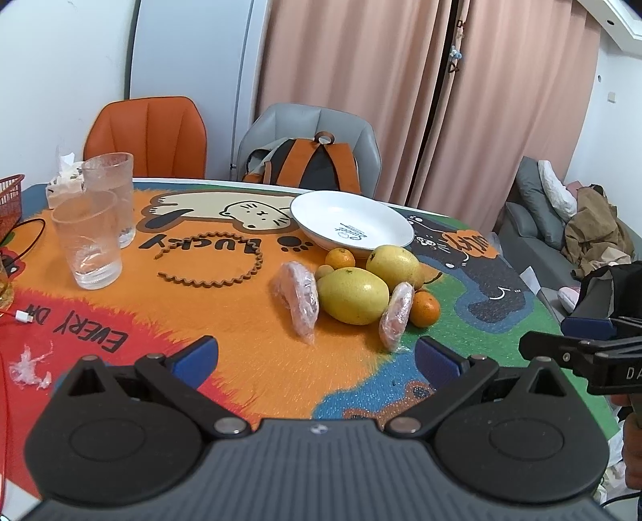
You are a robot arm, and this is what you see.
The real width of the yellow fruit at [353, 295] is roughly 7.6 centimetres.
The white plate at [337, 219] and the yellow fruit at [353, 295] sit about 25.3 centimetres from each other.
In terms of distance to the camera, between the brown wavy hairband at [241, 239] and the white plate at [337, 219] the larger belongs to the white plate.
